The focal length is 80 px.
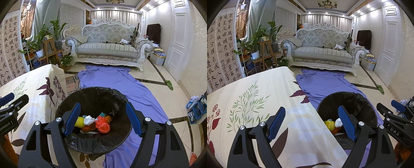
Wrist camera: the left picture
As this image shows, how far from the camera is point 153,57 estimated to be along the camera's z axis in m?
2.091

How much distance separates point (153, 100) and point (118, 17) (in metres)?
5.548

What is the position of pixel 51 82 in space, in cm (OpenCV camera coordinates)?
(-24.0, -0.5, 30.9)

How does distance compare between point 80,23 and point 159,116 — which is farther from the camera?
point 80,23

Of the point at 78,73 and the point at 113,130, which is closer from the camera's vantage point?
the point at 113,130

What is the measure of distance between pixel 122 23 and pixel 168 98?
2.115 metres

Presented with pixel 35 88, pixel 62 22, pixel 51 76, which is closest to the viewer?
pixel 35 88

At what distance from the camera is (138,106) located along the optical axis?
0.898 m

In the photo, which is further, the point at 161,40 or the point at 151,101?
the point at 161,40

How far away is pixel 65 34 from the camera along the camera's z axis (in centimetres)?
241.2

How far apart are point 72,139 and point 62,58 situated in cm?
166.1

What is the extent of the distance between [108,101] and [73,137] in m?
0.213

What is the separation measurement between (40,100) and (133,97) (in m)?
1.040

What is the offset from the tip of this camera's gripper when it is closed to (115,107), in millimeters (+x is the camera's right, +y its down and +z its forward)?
(49, 69, 200)

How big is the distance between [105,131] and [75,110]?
24.4 centimetres

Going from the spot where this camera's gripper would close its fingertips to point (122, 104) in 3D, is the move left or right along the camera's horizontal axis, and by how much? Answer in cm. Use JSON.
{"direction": "right", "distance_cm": 7.4}

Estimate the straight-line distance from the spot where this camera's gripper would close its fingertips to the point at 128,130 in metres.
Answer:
0.148

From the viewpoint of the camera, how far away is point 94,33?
183.5cm

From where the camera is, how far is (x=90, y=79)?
133.8 centimetres

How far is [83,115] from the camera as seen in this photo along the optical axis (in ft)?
1.173

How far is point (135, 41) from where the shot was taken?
5.022 ft

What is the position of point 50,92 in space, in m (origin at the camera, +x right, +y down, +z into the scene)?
(-0.214, 0.037, 0.268)

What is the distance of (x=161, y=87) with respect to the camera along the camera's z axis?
47.38 inches

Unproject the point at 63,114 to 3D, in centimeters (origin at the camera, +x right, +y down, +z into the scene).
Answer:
(-15.3, 11.6, 25.9)

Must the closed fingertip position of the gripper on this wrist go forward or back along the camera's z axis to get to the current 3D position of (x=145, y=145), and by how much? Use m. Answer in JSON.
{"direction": "back", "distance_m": 0.089}

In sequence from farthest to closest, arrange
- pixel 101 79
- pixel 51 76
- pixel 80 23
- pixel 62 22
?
pixel 80 23 > pixel 62 22 > pixel 101 79 > pixel 51 76

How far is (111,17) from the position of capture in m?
3.983
